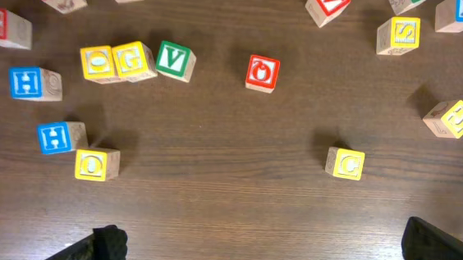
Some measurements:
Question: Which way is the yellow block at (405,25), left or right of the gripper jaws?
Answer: Right

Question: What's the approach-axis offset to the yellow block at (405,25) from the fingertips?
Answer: 24.2cm

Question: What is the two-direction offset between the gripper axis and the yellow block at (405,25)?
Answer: Right by 16.1cm; up by 6.2cm

